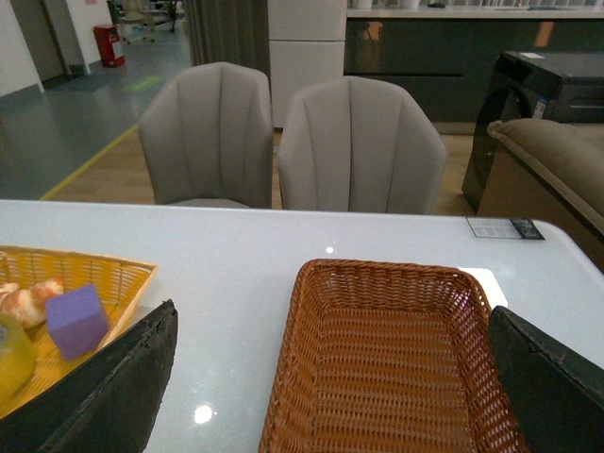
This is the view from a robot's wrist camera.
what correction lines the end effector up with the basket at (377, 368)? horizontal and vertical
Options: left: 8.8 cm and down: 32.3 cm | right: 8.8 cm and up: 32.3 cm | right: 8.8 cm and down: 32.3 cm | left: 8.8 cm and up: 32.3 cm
right: 8.8 cm and down: 32.3 cm
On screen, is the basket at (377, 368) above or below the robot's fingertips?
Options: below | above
below
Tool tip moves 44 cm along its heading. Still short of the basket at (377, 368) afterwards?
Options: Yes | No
No
